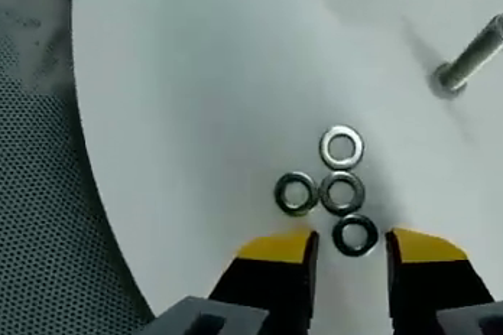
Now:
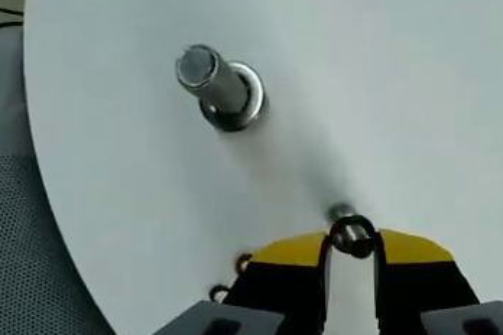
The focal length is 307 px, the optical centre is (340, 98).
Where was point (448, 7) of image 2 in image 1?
out of view
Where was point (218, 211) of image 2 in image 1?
[306, 71]
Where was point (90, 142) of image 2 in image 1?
[148, 13]
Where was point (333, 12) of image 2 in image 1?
out of view
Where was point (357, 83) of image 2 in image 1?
out of view
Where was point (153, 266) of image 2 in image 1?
[203, 151]
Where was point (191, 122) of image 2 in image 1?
out of view
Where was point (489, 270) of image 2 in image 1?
out of view
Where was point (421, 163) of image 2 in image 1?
out of view
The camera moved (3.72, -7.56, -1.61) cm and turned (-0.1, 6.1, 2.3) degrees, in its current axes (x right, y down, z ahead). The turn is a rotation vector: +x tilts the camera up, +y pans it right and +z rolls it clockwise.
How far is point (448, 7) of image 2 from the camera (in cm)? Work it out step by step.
Match in image 1: out of view, so can't triangulate
Depth by eye ≈ 19.7 cm
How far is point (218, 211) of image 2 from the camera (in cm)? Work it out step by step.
Match in image 1: (306, 71)
Lens distortion: too large to triangulate
Depth by eye ≈ 15.4 cm
